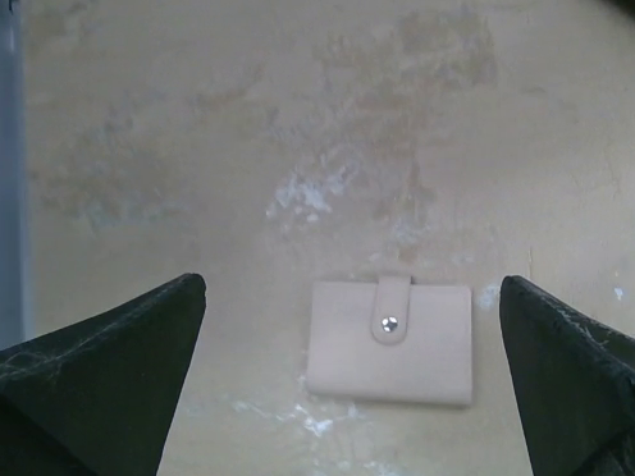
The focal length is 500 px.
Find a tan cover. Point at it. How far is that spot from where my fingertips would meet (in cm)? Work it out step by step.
Where the fingertips would meet: pixel (352, 288), depth ~ 14.8 cm
Tan cover: pixel (417, 362), depth ~ 31.4 cm
Forward = object depth - fingertip depth = 31.4 - 14.8 = 16.6 cm
Right of the fingertips ~ 3.2 cm
Down from the fingertips ~ 7.5 cm
Straight-line distance = sqrt(forward**2 + right**2 + down**2) = sqrt(16.6**2 + 3.2**2 + 7.5**2) = 18.5 cm
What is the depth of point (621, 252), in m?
0.34
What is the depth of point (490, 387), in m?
0.33
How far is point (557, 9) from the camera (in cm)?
40.8
